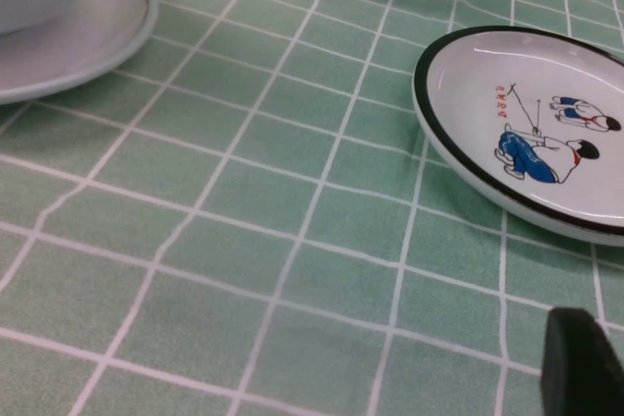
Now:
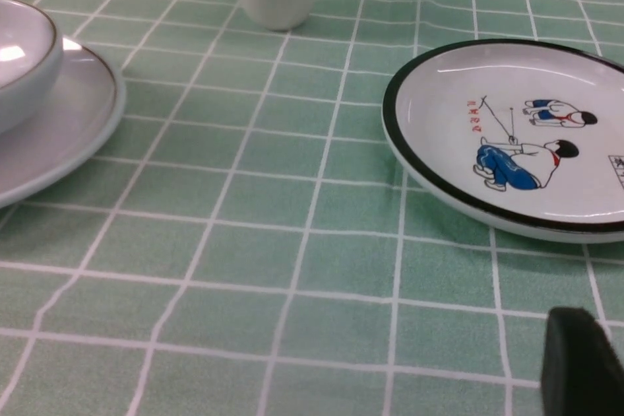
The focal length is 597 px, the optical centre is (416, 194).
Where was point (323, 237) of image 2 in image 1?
[337, 192]
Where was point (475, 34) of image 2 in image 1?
[511, 22]
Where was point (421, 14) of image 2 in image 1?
out of view
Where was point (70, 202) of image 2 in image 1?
[85, 110]
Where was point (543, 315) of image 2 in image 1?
[545, 307]
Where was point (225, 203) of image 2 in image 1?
[242, 140]
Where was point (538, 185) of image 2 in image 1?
[556, 179]
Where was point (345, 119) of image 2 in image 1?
[372, 80]
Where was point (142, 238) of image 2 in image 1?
[155, 159]
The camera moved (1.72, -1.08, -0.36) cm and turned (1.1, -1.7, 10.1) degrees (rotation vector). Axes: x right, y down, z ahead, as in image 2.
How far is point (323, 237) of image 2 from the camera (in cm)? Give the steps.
Same point in image 1: (337, 192)
Lens distortion: small
Without the rotation = (337, 192) rotated by (-1.1, 1.7, -10.1) degrees = (357, 216)
Parallax in x = 357 - 323 = 34 px
Pixels from centre = 357 - 416 = -59 px
Depth = (focal length * move right - pixels from centre * move ahead) / parallax = (597 * 1.72 - (-59) * (-0.36)) / 34 = (1026.84 - 21.24) / 34 = 1005.6 / 34 = 29.6 cm
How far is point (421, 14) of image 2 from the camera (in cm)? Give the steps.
Same point in image 1: out of view, so can't triangulate
Depth: about 49.2 cm
